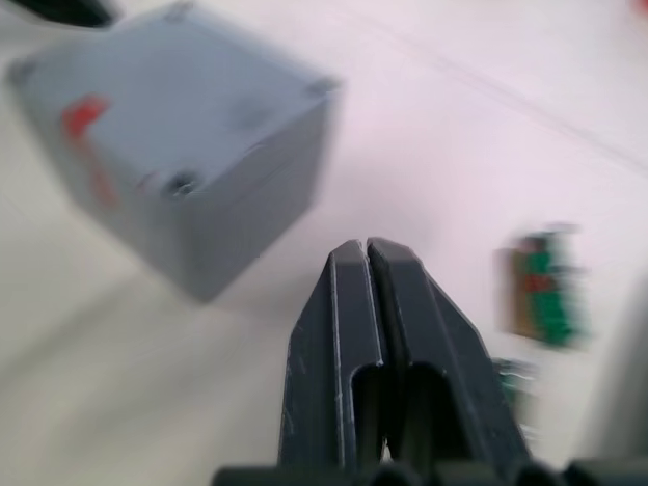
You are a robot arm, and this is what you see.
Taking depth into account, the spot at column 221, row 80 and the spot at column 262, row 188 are 0.039 m apart.
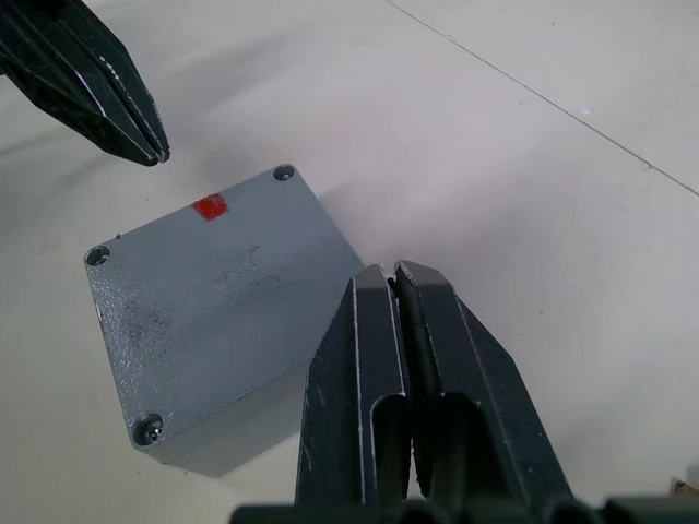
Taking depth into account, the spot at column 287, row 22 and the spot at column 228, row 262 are 0.261 m apart.
